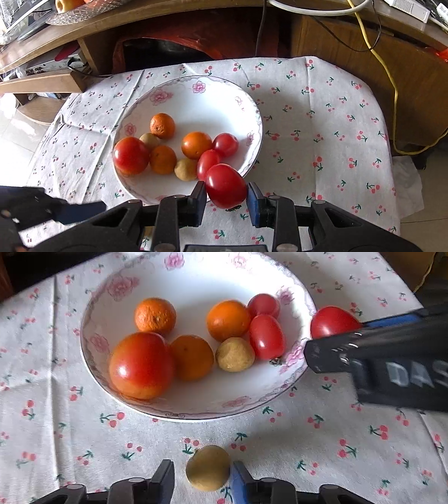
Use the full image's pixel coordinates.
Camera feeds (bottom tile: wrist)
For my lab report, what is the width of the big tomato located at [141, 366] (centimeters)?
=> 4.2 cm.
